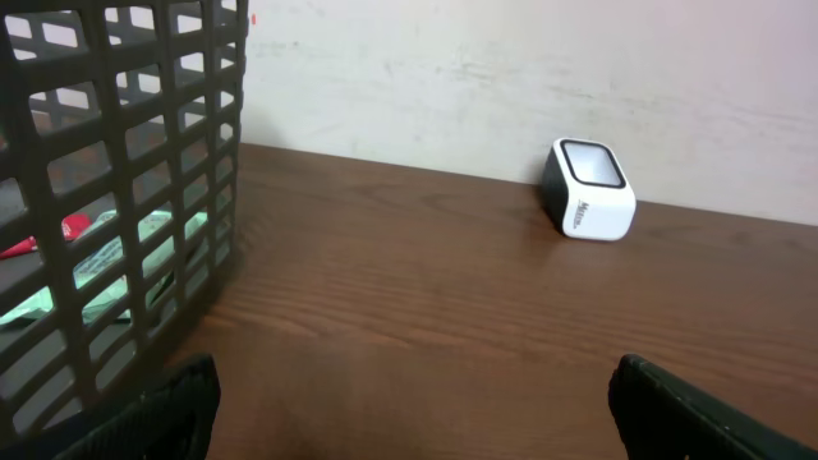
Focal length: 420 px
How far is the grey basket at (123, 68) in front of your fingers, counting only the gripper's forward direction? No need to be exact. 3 in or so.
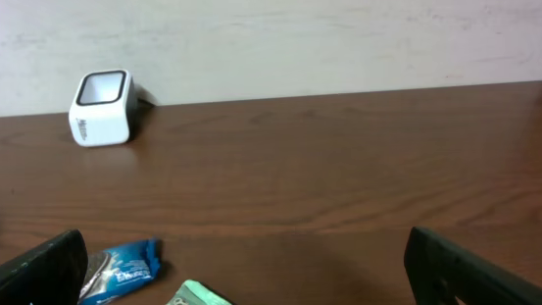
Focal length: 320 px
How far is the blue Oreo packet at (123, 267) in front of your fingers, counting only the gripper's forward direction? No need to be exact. 5 in or so.
